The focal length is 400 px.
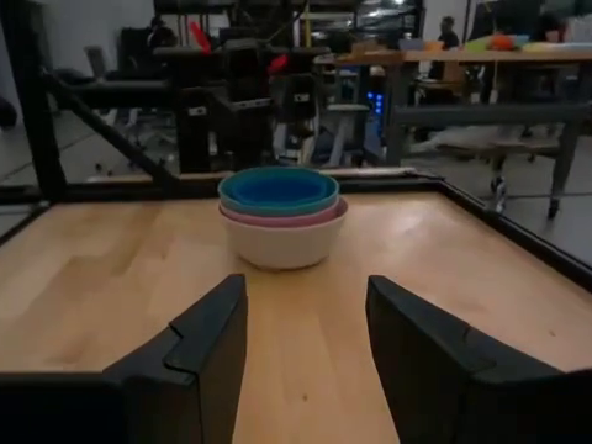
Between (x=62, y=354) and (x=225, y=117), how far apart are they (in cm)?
33.5

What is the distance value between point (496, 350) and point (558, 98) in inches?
125.04

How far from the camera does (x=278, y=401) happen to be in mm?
301

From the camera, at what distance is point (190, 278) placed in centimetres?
46.7

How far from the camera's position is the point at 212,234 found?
58.5 centimetres

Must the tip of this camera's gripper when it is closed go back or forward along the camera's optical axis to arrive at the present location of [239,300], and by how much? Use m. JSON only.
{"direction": "back", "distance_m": 0.022}

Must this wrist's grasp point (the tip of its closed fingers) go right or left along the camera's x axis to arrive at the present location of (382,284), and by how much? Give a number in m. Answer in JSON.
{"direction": "right", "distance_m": 0.019}

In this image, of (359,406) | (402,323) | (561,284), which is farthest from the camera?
(561,284)

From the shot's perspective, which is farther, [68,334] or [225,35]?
[225,35]

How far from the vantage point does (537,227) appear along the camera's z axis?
2655 millimetres

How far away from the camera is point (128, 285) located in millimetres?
449

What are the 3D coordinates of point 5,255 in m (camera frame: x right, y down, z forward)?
(-0.395, 0.046, 0.508)

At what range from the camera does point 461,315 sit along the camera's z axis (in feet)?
1.350

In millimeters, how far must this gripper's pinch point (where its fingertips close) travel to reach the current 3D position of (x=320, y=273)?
378

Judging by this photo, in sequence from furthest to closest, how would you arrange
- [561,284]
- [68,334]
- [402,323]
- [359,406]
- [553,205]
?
[553,205] → [561,284] → [68,334] → [359,406] → [402,323]

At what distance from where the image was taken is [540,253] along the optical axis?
531 millimetres

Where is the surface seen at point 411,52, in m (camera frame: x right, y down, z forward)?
(0.603, -0.897, 2.167)

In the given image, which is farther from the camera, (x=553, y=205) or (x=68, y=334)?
(x=553, y=205)

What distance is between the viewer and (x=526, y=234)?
1.847 ft

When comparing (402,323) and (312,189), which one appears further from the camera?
(312,189)

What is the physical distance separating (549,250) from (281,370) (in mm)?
387

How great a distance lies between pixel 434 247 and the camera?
55.7cm

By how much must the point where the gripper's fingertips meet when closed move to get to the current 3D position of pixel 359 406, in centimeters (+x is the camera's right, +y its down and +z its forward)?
(4.5, 11.8, 19.0)

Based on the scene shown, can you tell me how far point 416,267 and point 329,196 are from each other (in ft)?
0.466

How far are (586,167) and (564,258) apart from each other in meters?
4.364

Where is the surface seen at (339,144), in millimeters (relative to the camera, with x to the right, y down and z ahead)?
(261, -472, 2486)

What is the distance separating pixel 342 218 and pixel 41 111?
545mm
